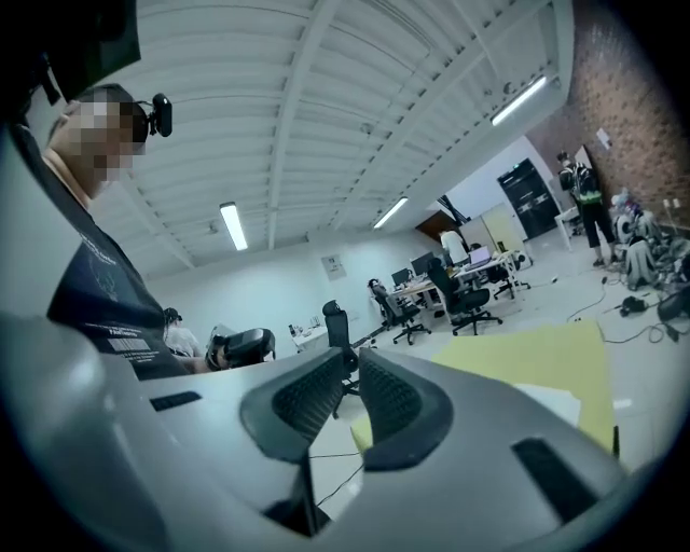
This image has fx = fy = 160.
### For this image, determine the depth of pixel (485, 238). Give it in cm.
Approximately 439.9 cm.

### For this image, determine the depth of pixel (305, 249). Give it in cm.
Approximately 386.2 cm.

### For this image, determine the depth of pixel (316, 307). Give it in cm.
Approximately 350.8 cm.

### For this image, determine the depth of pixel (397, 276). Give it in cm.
Approximately 408.6 cm.

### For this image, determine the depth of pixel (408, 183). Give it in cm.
Approximately 343.1 cm.

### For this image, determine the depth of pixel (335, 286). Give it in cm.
Approximately 378.3 cm.

